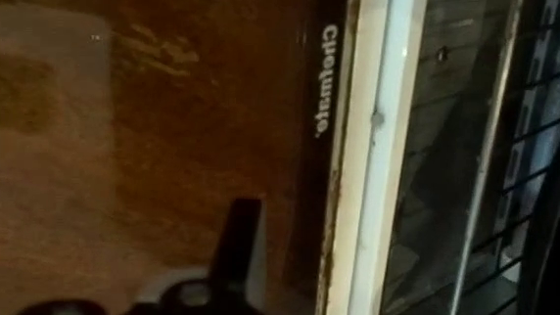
Is the surface at 423,108 set back farther from the camera than the surface at 231,15?
Answer: Yes.
does the surface at 19,252 exceed 10 cm in distance from the camera
Answer: Yes.
Looking at this photo, is the surface at 13,33 or the surface at 514,153 farther from where the picture was taken?
Answer: surface at 514,153
How far does the surface at 242,113 lie from the point of view of this shot? Answer in cm. No need to be exact. Digits only.
Answer: 25
Estimate how far from the lens the surface at 127,157 is. Answer in cm. No need to be exact. Digits only.
Answer: 22
Measure the straight-line distance from the surface at 127,157 to the surface at 514,153. Answer in cm. No need to be exact. Digits only.
Answer: 18
Please give distance of the surface at 13,33 from the surface at 423,108. Answer in cm. No need to be exact. Digits only.
Answer: 15
